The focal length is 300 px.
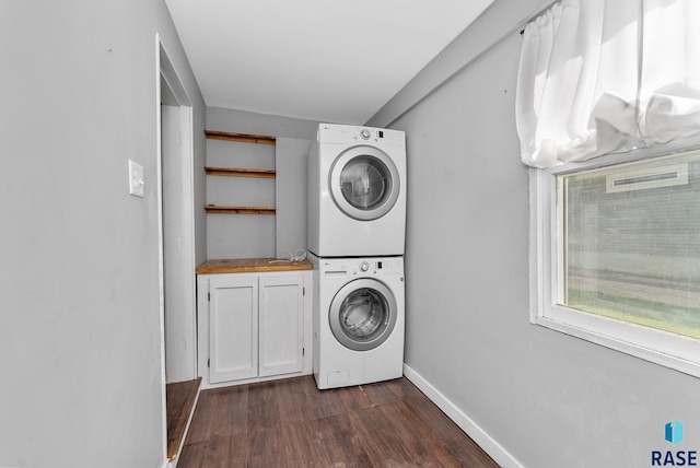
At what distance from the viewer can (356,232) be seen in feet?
7.55

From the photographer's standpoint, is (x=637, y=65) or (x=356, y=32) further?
(x=356, y=32)

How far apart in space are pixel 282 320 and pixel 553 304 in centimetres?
185

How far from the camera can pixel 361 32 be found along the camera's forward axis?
177 centimetres

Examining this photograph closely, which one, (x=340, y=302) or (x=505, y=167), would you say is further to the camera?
(x=340, y=302)

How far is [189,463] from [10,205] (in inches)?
63.6

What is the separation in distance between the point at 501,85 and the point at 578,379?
4.60 ft

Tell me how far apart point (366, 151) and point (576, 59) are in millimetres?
1377

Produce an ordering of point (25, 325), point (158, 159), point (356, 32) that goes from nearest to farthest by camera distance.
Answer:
point (25, 325) < point (158, 159) < point (356, 32)

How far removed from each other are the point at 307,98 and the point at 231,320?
1.99m

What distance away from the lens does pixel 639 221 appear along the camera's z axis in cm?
103

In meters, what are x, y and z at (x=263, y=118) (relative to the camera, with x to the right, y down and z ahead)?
(-0.89, -1.18, 3.03)

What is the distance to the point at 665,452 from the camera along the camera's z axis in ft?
3.04

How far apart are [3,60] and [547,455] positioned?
209cm

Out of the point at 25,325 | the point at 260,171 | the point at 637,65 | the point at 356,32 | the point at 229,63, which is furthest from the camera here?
the point at 260,171

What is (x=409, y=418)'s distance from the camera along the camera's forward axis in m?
1.91

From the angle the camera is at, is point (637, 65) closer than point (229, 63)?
Yes

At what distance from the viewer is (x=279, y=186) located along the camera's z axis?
297 cm

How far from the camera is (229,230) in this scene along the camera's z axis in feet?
9.61

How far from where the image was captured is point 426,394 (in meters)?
2.18

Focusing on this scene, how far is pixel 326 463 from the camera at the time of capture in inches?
60.8

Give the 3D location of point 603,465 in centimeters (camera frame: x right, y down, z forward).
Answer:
(93, 85, 108)

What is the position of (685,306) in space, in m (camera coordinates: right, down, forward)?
(1.04, 0.22, 0.92)
